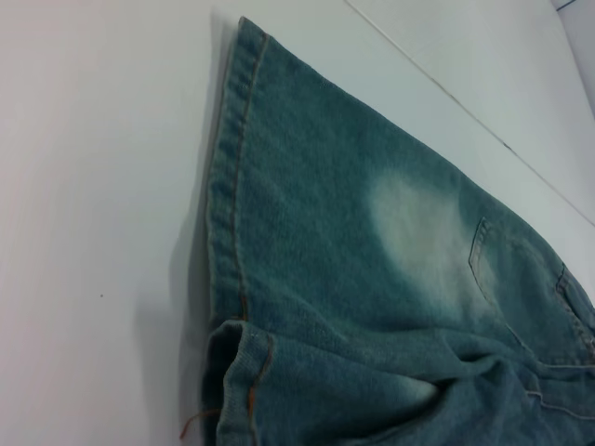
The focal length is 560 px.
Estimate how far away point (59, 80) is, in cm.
22.2
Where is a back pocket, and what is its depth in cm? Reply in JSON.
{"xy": [519, 274], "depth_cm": 46.9}
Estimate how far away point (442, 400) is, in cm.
30.1
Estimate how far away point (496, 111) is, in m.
0.622
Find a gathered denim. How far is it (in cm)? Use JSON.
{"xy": [393, 308], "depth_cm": 33.5}
